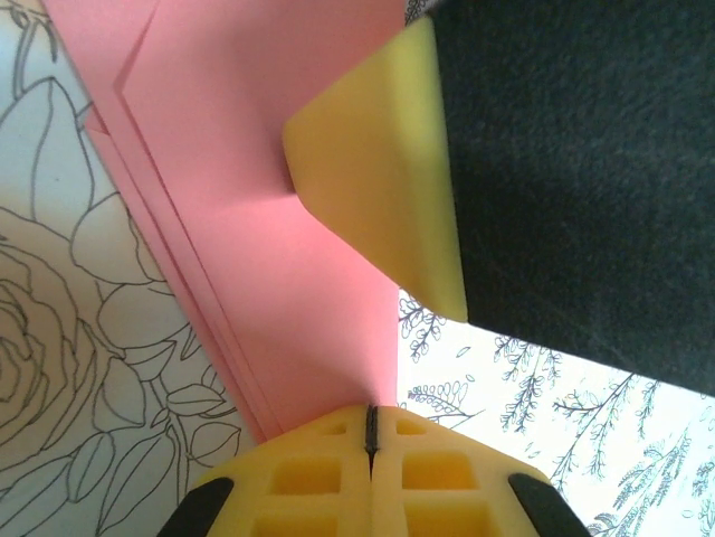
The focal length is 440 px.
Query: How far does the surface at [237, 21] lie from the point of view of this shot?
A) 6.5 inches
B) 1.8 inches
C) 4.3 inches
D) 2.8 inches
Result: D
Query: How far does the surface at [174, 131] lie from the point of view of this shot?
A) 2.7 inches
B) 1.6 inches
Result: A
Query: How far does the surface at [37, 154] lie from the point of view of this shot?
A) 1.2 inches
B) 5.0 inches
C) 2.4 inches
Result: C
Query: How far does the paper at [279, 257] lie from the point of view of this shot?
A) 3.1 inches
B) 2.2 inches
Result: A
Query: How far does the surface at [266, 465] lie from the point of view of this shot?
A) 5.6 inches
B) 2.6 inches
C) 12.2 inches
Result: B
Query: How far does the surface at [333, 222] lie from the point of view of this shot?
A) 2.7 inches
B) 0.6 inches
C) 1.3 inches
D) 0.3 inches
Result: A
